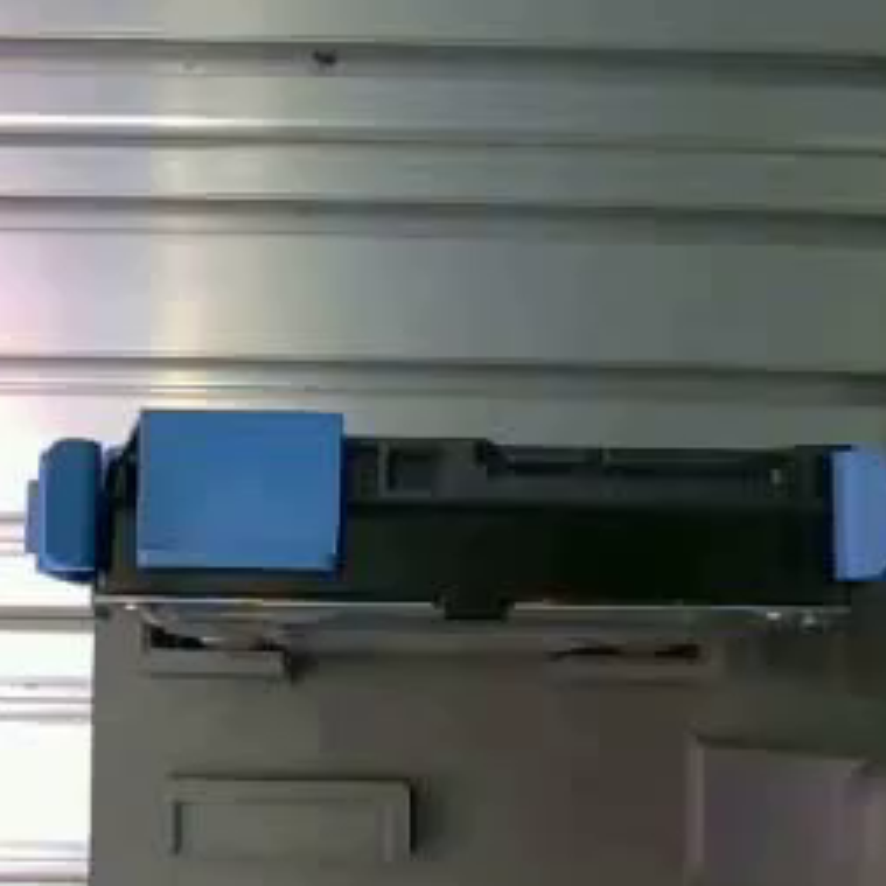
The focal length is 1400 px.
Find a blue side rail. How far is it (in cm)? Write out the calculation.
Location: (859, 506)
Edge pixels: (860, 446), (864, 579)
Apparent size = sqrt((864 - 860)**2 + (579 - 446)**2) = 133 px
Physical size ~ 1.7 cm
Distance = focal length * physical size / apparent size = 1400 * 1.7 / 133 = 17.9 cm
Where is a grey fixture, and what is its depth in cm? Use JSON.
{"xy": [551, 845], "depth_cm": 32.8}
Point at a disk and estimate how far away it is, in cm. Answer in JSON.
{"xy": [586, 520], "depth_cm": 18.3}
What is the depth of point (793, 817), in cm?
24.0
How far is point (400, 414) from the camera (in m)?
0.34
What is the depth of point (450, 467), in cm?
18.4
